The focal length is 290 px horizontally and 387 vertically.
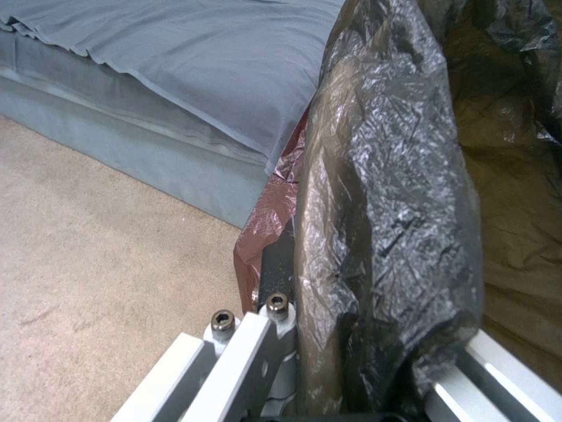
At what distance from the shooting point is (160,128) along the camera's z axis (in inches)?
24.39

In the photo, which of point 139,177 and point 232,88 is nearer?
point 232,88

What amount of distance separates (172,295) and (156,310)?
38 millimetres

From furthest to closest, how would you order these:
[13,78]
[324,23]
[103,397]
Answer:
1. [13,78]
2. [324,23]
3. [103,397]

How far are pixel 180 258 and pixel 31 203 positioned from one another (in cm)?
47.3

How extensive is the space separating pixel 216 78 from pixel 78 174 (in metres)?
0.605

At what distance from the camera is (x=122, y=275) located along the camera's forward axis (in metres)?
0.639

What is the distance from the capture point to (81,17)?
74.0cm

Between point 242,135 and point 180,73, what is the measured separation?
0.152m

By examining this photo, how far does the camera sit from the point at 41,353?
20.95 inches

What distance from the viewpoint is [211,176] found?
2.157 feet

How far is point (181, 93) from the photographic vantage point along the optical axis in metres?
0.534

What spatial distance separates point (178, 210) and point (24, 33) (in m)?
0.484

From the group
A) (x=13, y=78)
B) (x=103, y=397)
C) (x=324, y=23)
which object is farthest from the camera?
(x=13, y=78)

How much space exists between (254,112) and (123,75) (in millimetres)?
302

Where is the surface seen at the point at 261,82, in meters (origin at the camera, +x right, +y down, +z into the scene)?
(-0.032, -0.173, 0.498)

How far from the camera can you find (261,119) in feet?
1.597

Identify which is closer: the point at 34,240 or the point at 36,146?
the point at 34,240

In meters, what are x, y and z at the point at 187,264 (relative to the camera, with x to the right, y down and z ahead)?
(-0.212, 0.084, 0.655)

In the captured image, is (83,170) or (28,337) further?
(83,170)

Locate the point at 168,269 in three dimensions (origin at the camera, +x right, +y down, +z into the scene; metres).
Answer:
(-0.252, 0.092, 0.645)

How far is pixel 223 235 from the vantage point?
2.293ft

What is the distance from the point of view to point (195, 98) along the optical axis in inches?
20.66
